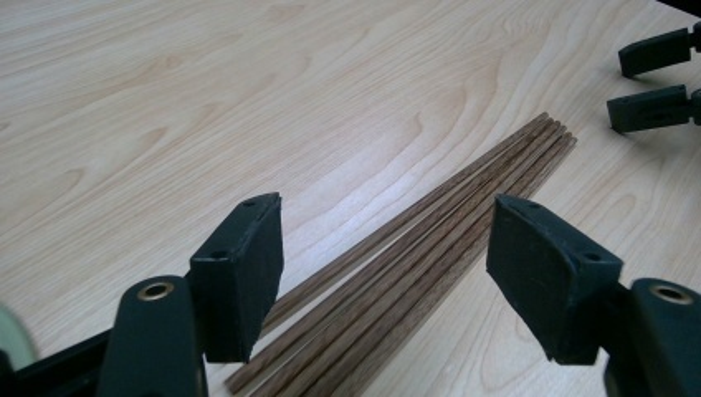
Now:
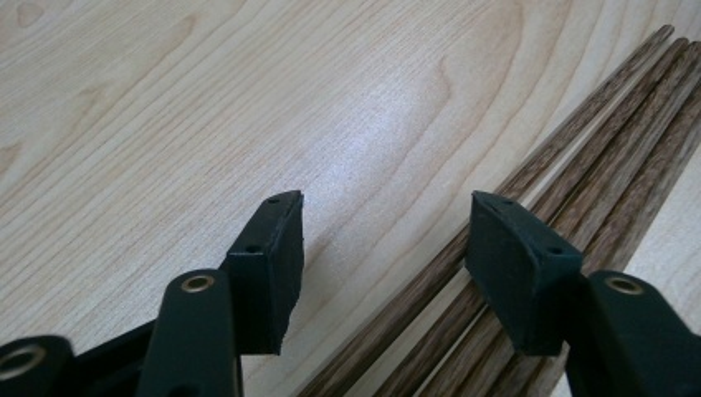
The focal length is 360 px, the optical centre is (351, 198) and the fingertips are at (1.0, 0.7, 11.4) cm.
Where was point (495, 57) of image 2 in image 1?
[448, 115]
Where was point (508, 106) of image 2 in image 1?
[453, 141]
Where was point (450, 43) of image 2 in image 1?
[423, 106]
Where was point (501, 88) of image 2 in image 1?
[450, 131]
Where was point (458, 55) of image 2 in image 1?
[427, 112]
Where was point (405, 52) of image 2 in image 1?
[398, 107]
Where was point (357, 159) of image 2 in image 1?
[352, 166]
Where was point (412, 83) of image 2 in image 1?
[400, 123]
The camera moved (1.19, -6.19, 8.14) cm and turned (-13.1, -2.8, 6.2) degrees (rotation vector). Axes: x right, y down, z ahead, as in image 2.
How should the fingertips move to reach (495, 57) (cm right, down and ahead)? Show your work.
Match in image 1: (448, 115)
Lens distortion: small
With the camera's turn undone = (448, 115) rotated by (13.1, 2.8, -6.2) degrees = (461, 7)
Disparity in y = 7 − 57 = -50 px
Pixels from centre = 7 − 198 = -191 px
Depth = (focal length × move down − pixels from centre × move ahead) / disparity = (360 × (-6.19) − (-191) × 8.14) / (-50) = (-2228.4 − (-1554.74)) / (-50) = -673.66 / (-50) = 13.5 cm
Right of the camera = (x − centre x) × depth / focal length = (495 − 351) × 13.5 / 360 = 5.4 cm
Down from the camera = (y − centre y) × depth / focal length = (57 − 198) × 13.5 / 360 = -5.3 cm
Offset = (right, down, depth) − fingertips = (5.4, -5.3, 13.5) − (1.0, 0.7, 11.4) = (4.4, -6.0, 2.1) cm
If I closed now, would that point be between the fingertips? no
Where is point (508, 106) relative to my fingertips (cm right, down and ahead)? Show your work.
Match in image 1: (453, 141)
Lens distortion: small
With the camera's turn undone = (453, 141) rotated by (13.1, 2.8, -6.2) degrees = (468, 37)
Disparity in y = 37 − 106 = -69 px
Pixels from centre = 37 − 198 = -161 px
Depth = (focal length × move down − pixels from centre × move ahead) / disparity = (360 × (-6.19) − (-161) × 8.14) / (-69) = (-2228.4 − (-1310.54)) / (-69) = -917.86 / (-69) = 13.3 cm
Right of the camera = (x − centre x) × depth / focal length = (508 − 351) × 13.3 / 360 = 5.8 cm
Down from the camera = (y − centre y) × depth / focal length = (106 − 198) × 13.3 / 360 = -3.4 cm
Offset = (right, down, depth) − fingertips = (5.8, -3.4, 13.3) − (1.0, 0.7, 11.4) = (4.8, -4.1, 1.9) cm
If I closed now, would that point be between the fingertips? no
